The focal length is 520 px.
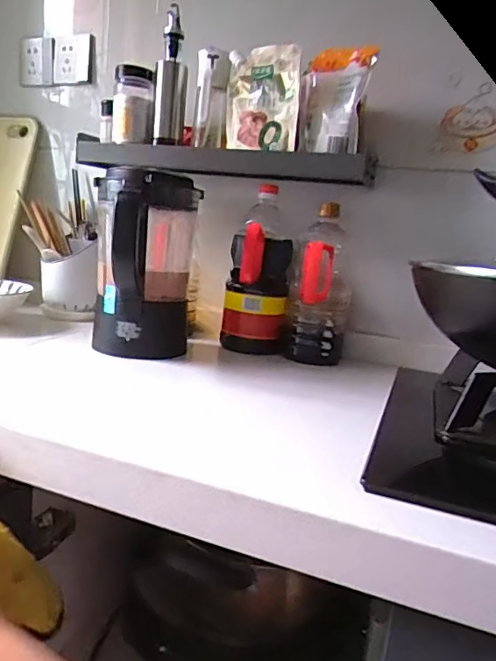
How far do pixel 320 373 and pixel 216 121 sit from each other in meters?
0.46

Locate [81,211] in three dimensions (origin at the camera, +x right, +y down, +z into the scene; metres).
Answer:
(-0.336, -0.239, 1.042)

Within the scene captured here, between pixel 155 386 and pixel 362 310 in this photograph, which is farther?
pixel 362 310

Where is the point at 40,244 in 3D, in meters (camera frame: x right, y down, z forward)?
(-0.384, -0.160, 0.959)

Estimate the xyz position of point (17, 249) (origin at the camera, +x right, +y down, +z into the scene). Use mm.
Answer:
(-453, -159, 1015)

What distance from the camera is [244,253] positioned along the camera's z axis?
83.7cm

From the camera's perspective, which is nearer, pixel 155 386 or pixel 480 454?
pixel 480 454

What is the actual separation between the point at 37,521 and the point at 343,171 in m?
0.62

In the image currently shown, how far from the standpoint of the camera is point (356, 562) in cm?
37.1

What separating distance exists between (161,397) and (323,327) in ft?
0.88

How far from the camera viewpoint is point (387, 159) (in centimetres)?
99.4

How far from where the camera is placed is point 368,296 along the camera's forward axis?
1.00 metres

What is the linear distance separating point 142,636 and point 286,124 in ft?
2.36

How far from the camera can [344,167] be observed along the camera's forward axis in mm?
783

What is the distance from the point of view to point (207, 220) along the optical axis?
0.97 meters

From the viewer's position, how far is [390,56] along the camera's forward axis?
1.03m

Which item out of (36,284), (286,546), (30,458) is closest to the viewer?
(286,546)

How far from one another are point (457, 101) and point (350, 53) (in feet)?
0.65

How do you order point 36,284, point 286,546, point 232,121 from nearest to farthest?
point 286,546 → point 232,121 → point 36,284

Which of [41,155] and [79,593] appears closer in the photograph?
[79,593]

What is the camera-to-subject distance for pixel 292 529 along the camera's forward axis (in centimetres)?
38.7

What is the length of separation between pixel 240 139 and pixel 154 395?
42.0 cm

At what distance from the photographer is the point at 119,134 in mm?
887
